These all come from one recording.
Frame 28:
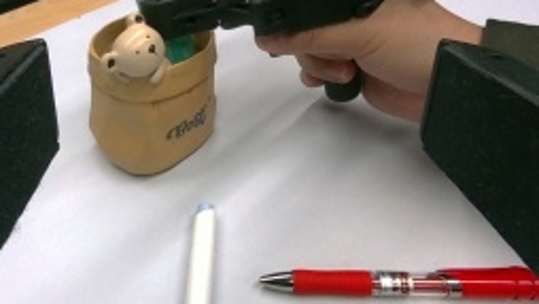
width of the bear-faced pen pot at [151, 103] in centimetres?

7.4

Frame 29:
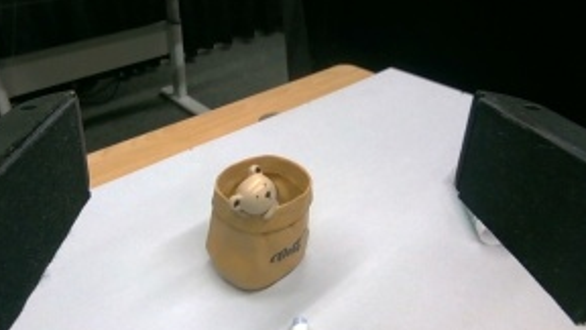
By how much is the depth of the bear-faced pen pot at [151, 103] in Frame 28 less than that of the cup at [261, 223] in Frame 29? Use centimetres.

5.5

